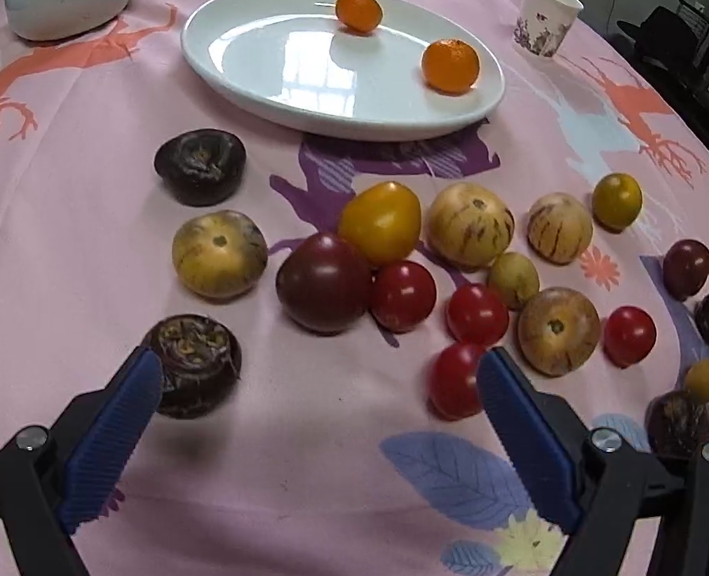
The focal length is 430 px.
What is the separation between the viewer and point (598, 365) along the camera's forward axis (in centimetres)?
20.5

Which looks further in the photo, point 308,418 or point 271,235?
point 271,235

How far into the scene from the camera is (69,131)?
22.1 cm

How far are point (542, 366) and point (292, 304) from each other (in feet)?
0.388

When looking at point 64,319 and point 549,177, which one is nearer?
point 64,319

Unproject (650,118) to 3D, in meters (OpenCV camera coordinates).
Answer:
(0.339, -0.173, 0.373)

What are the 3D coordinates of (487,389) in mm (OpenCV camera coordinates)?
(36, 28, 111)

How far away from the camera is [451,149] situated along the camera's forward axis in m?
0.280

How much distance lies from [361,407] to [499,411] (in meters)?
0.081

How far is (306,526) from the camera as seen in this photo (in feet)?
0.467

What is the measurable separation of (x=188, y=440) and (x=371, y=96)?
10.01 inches

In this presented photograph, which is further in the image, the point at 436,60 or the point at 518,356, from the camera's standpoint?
the point at 436,60

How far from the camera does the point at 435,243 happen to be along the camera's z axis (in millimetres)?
212

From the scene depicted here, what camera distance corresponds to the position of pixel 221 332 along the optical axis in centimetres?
16.2

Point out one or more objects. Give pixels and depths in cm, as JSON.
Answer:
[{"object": "yellow tomato", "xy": [379, 222], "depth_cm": 19.0}, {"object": "white oval plate", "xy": [262, 67], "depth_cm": 28.6}, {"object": "paper cup", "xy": [546, 16], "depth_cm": 35.7}, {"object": "dark fruit", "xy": [196, 372], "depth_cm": 14.7}]

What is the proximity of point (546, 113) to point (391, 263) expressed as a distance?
259 millimetres

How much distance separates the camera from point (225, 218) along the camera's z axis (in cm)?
17.9

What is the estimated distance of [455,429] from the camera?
0.576ft
